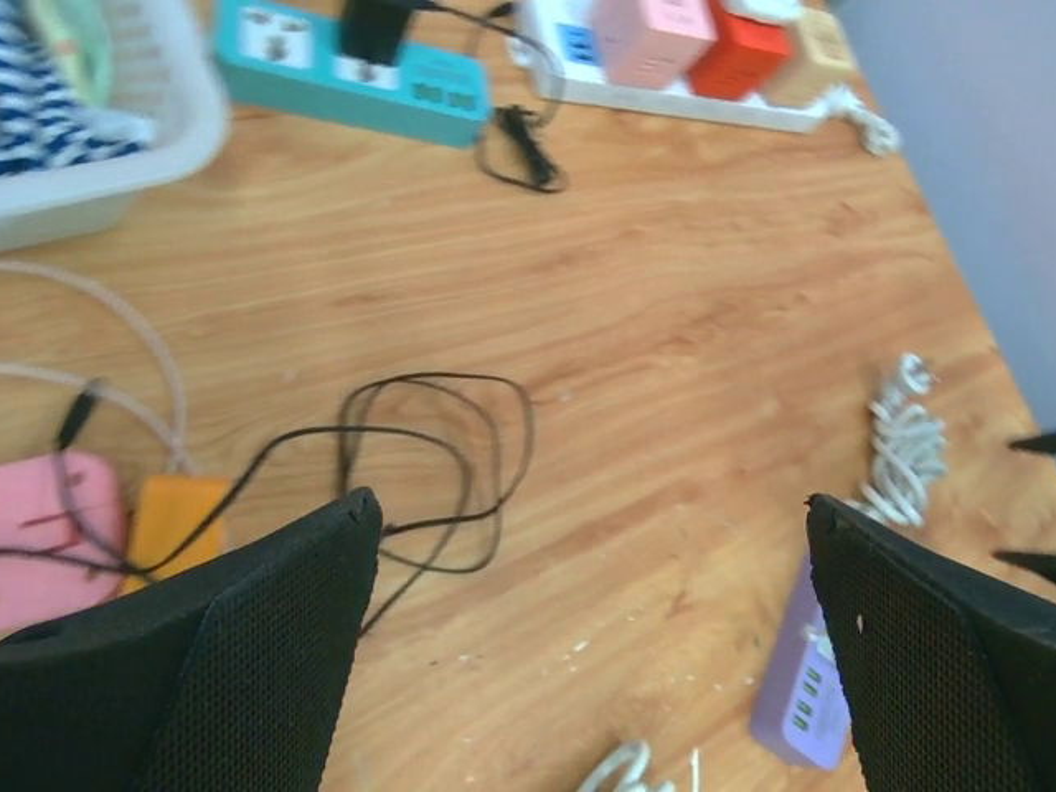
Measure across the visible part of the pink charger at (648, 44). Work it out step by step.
Actual size: about 8.3 cm
Edges: (596, 44), (711, 44)
Apparent size = 711 - 596 = 115 px
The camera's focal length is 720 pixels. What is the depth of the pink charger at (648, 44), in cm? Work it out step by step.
Distance = focal length * actual size / apparent size = 720 * 8.3 / 115 = 52.0 cm
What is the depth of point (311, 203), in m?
0.41
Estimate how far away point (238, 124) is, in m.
0.40
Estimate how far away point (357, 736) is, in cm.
34.0
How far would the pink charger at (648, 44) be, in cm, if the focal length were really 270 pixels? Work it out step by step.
Distance = focal length * actual size / apparent size = 270 * 8.3 / 115 = 19.5 cm
